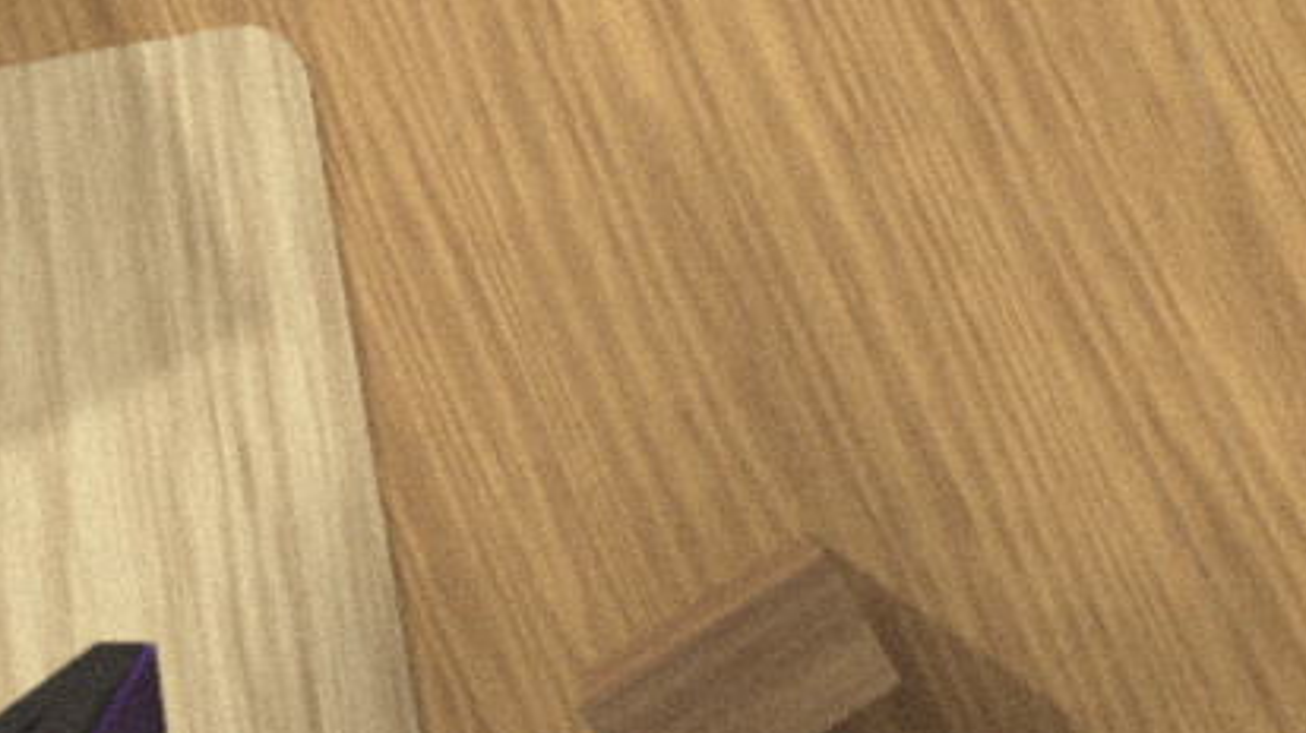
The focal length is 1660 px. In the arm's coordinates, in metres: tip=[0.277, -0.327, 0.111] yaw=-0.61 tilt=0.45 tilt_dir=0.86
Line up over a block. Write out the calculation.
Block: pixel (732, 684)
Spot straight below the gripper: (763, 532)
Error right in the image ≈ -0.006 m
Error up in the image ≈ -0.018 m
Image right, in the arm's axes = (cos(yaw), sin(yaw)) = (cos(-0.61), sin(-0.61)) = (0.820, -0.573)
Image up, in the arm's axes = (-sin(yaw), cos(yaw)) = (0.573, 0.820)
Move = error right × image right + error up × image up = -0.006 × (0.820, -0.573) + (-0.018) × (0.573, 0.820) = (-0.015, -0.011) m
New position = tip + move = (0.277, -0.327) + (-0.015, -0.011) = (0.262, -0.338) m
Length of the move = √((-0.015)² + (-0.011)²) = 0.019 m
Lined up before the move (within 0.02 m)? 0.019 < 0.02, so yes
